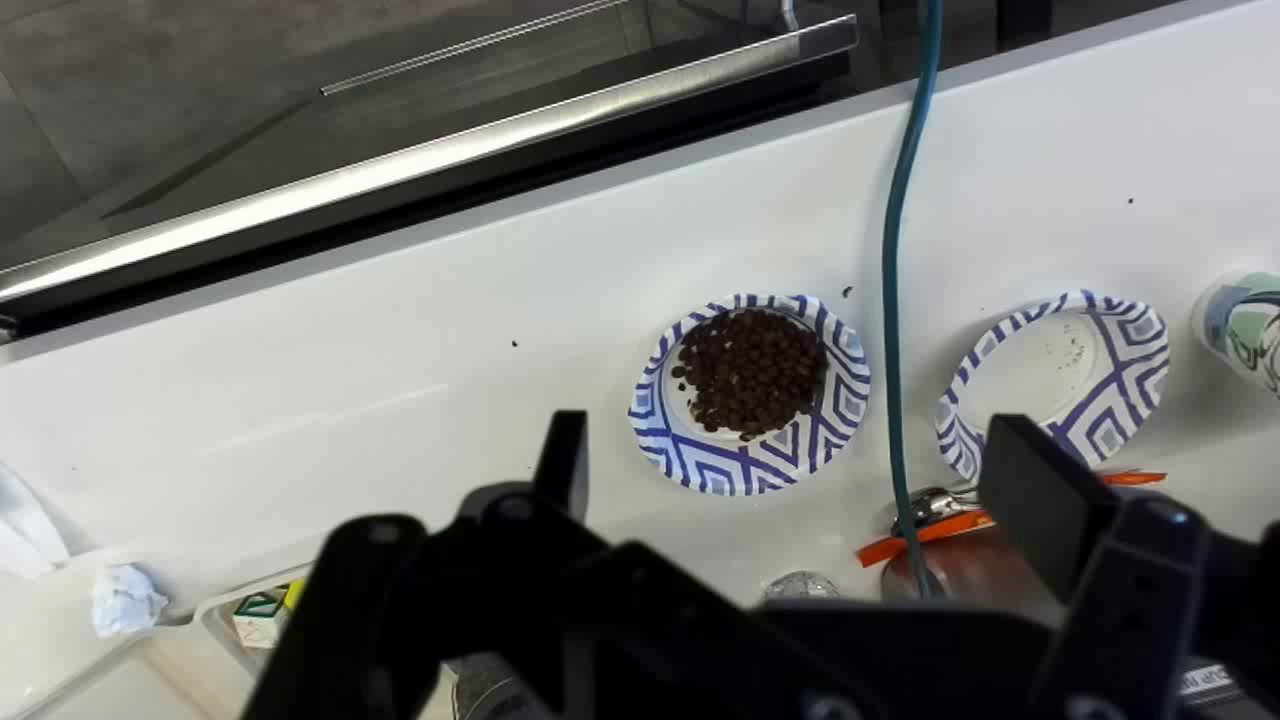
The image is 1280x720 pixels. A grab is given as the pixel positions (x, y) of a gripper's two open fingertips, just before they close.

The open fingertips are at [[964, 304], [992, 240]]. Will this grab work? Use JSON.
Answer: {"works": false, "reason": "finger_hits_object"}

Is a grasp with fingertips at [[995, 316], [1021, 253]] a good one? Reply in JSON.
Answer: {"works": false, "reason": "finger_hits_object"}

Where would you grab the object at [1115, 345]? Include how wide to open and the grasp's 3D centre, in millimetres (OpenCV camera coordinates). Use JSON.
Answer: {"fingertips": [[1073, 326], [1131, 274]], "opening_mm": 45, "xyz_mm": [293, -40, 472]}

